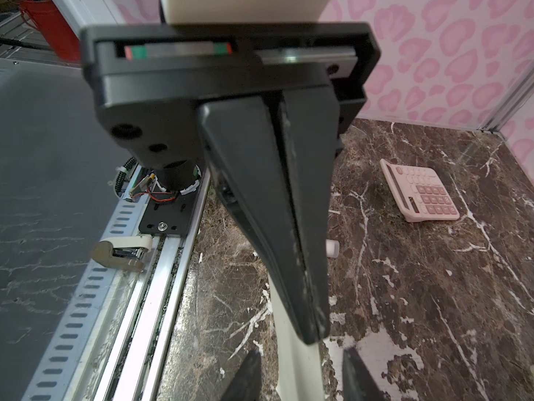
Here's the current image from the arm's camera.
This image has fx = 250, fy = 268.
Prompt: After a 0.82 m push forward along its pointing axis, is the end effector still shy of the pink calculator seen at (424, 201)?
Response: No.

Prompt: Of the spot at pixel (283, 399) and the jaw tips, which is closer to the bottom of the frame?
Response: The spot at pixel (283, 399).

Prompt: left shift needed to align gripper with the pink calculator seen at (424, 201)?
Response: No.

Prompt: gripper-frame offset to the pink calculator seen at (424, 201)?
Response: Right by 0.233 m, down by 0.119 m, forward by 0.344 m.

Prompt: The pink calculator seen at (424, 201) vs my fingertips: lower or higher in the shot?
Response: Higher.

